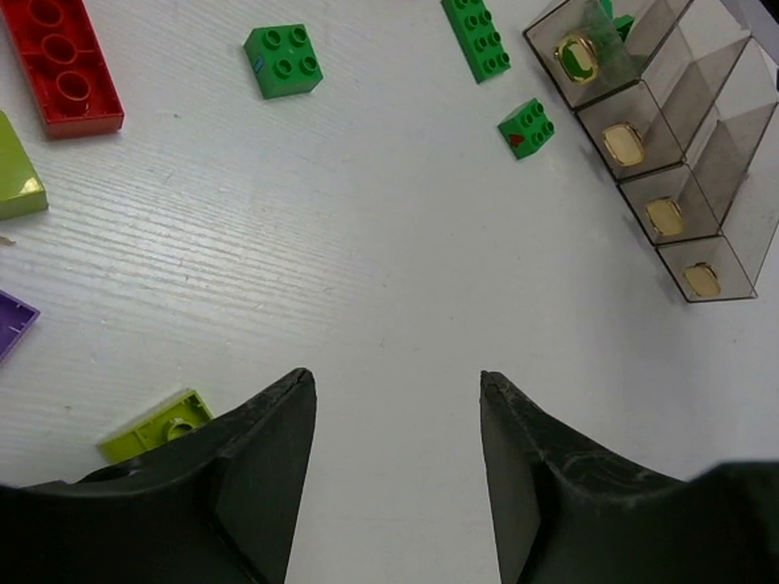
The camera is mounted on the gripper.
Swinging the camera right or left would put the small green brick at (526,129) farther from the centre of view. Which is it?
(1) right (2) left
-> 2
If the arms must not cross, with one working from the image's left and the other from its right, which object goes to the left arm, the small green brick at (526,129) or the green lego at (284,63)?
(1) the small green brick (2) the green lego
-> 2
